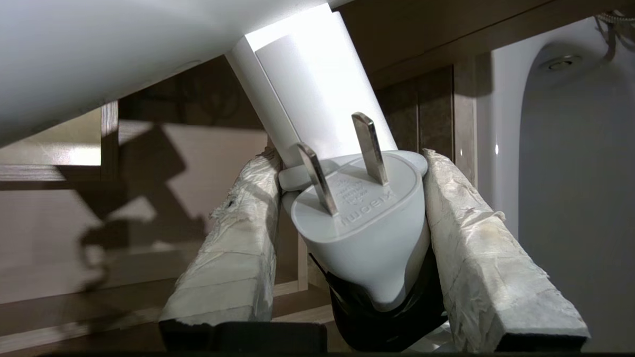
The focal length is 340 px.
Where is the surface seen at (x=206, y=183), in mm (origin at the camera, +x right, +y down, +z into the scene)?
(-205, 9, 635)

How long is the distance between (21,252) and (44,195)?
8.2 centimetres

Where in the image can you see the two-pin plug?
(365, 222)

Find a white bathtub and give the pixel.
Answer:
[581, 148]

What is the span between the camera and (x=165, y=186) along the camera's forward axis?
1.947 feet

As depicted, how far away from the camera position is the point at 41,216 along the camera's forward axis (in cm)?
49.5

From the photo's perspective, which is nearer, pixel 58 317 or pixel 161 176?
pixel 58 317

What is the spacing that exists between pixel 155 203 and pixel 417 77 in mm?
463

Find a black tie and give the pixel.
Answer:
(380, 317)

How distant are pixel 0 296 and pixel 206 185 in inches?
12.45

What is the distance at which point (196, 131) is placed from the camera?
2.067 feet

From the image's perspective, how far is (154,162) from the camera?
58.6 centimetres

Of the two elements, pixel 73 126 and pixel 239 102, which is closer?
pixel 73 126

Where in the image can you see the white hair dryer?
[312,90]

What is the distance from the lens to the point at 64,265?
1.657ft

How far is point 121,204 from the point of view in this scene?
21.78 inches

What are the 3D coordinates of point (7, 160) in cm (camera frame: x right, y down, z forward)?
(-36.3, -2.1, 40.2)

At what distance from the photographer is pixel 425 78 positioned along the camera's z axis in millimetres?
431

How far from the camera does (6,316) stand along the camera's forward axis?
413mm

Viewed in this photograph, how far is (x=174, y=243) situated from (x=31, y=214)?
0.661 feet

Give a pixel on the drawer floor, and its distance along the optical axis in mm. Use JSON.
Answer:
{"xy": [38, 238], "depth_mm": 491}
